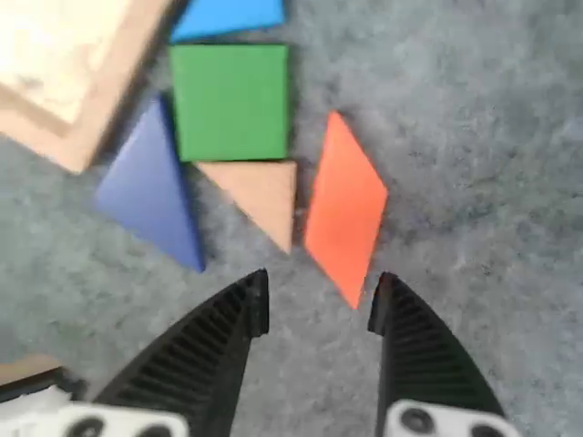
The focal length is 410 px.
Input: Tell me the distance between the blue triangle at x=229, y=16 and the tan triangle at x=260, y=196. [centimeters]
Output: 6 centimeters
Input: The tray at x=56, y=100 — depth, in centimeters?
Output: 14 centimeters
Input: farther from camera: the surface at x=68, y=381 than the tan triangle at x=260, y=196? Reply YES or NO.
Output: YES
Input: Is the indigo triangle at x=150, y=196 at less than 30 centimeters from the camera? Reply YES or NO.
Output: YES
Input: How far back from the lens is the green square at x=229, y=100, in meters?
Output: 0.13 meters
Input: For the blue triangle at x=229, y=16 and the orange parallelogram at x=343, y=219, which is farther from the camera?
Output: the orange parallelogram
